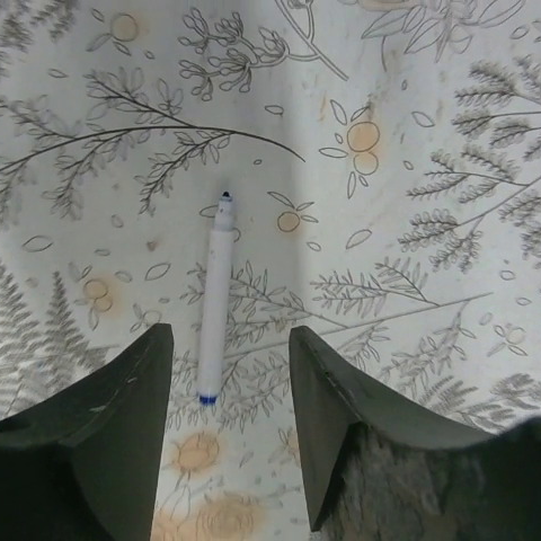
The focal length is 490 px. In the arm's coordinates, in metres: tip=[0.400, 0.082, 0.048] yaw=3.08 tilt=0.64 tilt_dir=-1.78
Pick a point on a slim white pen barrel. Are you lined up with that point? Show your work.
Slim white pen barrel: at (220, 236)
Where the gripper would land, going straight down: (219, 296)
Error right in the image ≈ 0.001 m
Error up in the image ≈ 0.024 m
Image right, in the arm's axes = (cos(yaw), sin(yaw)) = (cos(3.08), sin(3.08)) = (-0.998, 0.062)
Image up, in the arm's axes = (-sin(yaw), cos(yaw)) = (-0.062, -0.998)
Move = error right × image right + error up × image up = 0.001 × (-0.998, 0.062) + 0.024 × (-0.062, -0.998) = (-0.002, -0.024) m
Target = tip + move = (0.400, 0.082) + (-0.002, -0.024) = (0.398, 0.058) m
Length of the move = √((-0.002)² + (-0.024)²) = 0.024 m
Lined up (within 0.02 m)? 0.024 ≥ 0.02, so no
